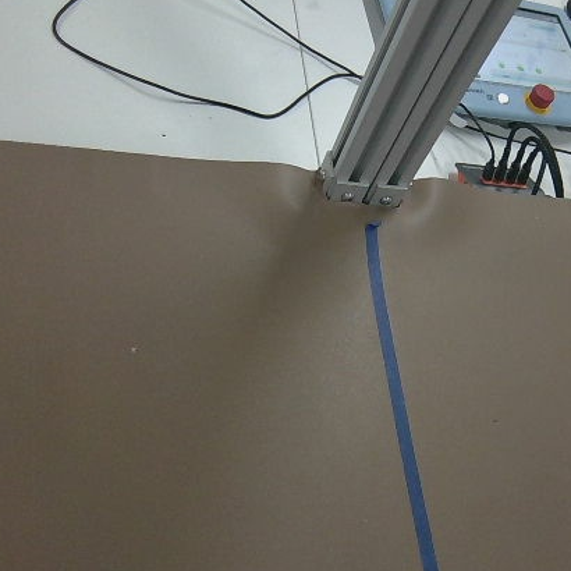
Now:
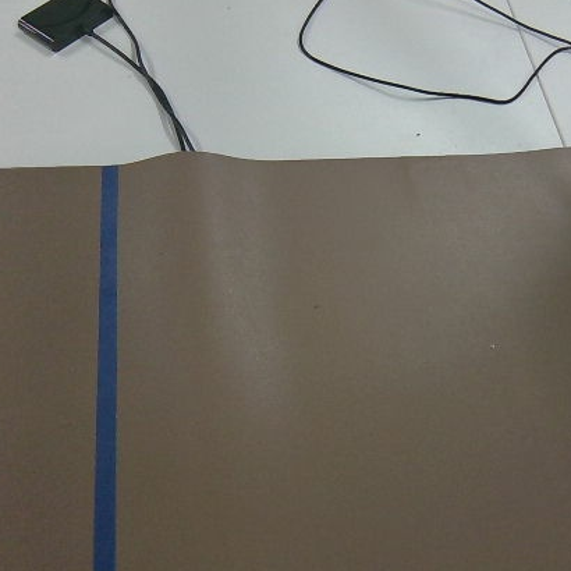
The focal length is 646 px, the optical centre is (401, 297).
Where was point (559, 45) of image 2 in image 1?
[338, 70]
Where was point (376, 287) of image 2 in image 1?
[14, 276]
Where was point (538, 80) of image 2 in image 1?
[308, 101]
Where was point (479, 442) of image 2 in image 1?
[86, 445]
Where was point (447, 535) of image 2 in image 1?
[16, 540]
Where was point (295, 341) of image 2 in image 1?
out of view
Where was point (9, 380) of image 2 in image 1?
out of view
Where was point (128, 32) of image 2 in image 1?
out of view
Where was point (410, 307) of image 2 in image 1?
[47, 300]
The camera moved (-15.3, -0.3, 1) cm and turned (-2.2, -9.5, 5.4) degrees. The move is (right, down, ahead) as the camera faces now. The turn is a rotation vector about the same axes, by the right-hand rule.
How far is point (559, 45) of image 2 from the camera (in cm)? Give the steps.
In image 1: (338, 70)
Lens distortion: small
Without the rotation = (338, 70) rotated by (2.2, 9.5, -5.4) degrees = (423, 45)
Parallax in x = 423 - 559 = -136 px
Pixels from centre = 423 - 401 = 22 px
Depth = (focal length * move right - pixels from centre * move ahead) / parallax = (646 * (-15.3) - 22 * 1) / (-136) = (-9883.8 - 22) / (-136) = -9905.8 / (-136) = 72.8 cm
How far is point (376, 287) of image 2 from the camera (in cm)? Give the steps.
In image 1: (14, 276)
Lens distortion: small
Without the rotation = (14, 276) rotated by (2.2, 9.5, -5.4) degrees = (146, 283)
Parallax in x = 146 - 376 = -230 px
Pixels from centre = 146 - 401 = -255 px
Depth = (focal length * move right - pixels from centre * move ahead) / parallax = (646 * (-15.3) - (-255) * 1) / (-230) = (-9883.8 - (-255)) / (-230) = -9628.8 / (-230) = 41.9 cm
